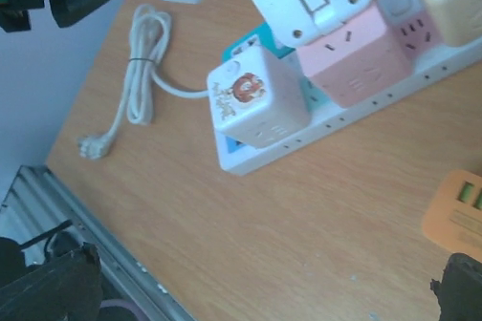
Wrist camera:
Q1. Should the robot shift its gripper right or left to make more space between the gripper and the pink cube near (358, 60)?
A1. Left

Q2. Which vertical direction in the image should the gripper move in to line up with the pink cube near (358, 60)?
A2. Up

